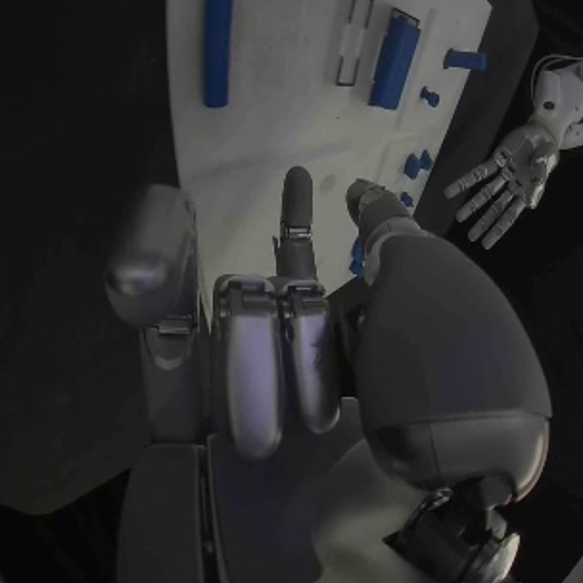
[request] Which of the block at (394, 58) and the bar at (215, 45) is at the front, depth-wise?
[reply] The bar
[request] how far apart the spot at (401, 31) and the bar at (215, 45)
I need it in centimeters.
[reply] 13.0 centimeters
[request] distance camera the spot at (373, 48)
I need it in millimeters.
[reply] 150 millimeters
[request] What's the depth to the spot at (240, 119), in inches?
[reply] 5.9 inches
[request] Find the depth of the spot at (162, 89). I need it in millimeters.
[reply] 115 millimeters
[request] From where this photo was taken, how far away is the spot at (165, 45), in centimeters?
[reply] 10.1 centimeters
